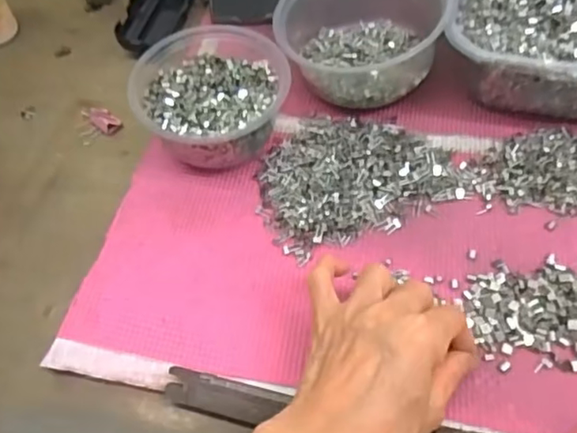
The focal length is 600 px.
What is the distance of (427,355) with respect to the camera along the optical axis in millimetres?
297

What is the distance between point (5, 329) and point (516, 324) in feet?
1.117

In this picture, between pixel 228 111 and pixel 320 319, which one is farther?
pixel 228 111

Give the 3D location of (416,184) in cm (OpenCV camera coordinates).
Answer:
(9.4, -2.3, 43.8)

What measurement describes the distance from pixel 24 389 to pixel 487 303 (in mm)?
305

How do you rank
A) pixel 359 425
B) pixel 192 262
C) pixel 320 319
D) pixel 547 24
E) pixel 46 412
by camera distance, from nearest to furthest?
pixel 359 425
pixel 320 319
pixel 46 412
pixel 192 262
pixel 547 24

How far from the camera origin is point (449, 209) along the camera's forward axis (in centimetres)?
43.0

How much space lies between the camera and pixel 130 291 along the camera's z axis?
1.338 ft

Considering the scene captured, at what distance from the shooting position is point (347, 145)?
44.9cm

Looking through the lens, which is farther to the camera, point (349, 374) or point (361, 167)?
point (361, 167)

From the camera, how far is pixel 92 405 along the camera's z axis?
14.91 inches

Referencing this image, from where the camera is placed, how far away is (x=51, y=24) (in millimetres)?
586

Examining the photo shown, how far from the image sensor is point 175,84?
460 millimetres

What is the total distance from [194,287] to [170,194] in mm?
81

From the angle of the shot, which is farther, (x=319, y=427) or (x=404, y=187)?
(x=404, y=187)

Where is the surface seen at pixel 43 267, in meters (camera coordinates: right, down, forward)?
(-0.176, 0.037, 0.430)

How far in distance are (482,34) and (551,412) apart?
26.9 centimetres

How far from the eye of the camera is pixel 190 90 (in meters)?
0.463

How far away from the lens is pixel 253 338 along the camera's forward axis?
38.8 centimetres

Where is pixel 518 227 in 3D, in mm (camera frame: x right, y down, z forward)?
(161, 7, 418)

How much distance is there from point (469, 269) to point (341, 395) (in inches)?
6.14

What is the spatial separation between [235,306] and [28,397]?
0.475 ft

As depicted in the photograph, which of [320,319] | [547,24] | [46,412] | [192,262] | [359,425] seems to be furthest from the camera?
[547,24]
